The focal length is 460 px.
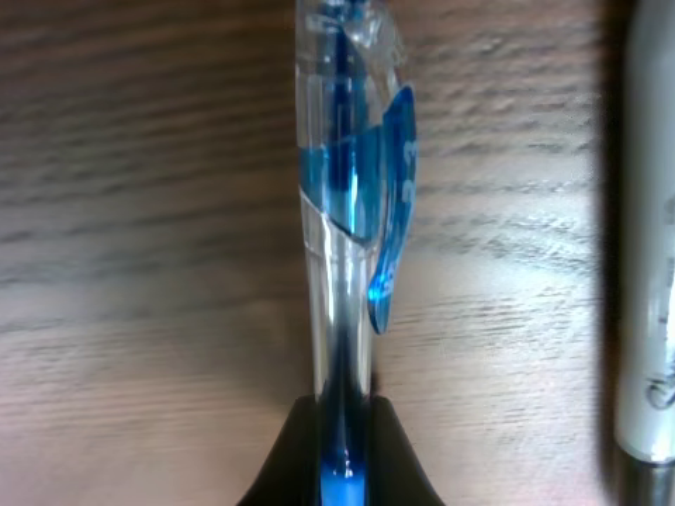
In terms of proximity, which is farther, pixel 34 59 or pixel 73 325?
pixel 73 325

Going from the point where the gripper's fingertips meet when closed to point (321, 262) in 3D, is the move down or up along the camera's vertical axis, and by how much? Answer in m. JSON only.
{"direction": "up", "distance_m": 0.033}

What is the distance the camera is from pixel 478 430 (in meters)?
0.105

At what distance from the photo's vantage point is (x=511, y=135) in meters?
0.066

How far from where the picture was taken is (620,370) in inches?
3.42

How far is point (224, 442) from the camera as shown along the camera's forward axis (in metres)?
0.109

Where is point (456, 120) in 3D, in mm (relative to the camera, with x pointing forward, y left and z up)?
(65, -17, 19)

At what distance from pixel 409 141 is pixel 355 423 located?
5.4 centimetres

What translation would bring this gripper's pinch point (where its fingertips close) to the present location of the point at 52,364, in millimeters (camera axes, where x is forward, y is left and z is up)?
(1, 61, 11)

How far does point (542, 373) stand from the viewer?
9.3 centimetres

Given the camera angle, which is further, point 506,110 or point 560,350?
point 560,350

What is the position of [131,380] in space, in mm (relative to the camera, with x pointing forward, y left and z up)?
(98, 44, -27)

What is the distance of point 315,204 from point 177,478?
0.297 feet

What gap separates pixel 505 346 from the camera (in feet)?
0.294

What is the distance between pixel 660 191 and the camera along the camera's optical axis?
6.5 centimetres

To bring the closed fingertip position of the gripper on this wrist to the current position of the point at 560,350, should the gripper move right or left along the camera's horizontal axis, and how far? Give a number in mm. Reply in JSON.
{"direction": "right", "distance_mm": 43}

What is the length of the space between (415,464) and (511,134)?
0.163ft

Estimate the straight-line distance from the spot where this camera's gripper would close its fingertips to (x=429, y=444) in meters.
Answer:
0.027

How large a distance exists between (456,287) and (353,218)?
0.025m

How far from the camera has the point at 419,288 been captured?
8.2 centimetres

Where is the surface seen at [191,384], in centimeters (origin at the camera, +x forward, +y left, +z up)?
(9.8, 3.1, -2.8)

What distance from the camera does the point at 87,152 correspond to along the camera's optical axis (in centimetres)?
6.9

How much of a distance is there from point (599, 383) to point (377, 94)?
7.7 cm

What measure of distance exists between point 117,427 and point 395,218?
0.084 m

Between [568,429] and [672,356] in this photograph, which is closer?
[672,356]
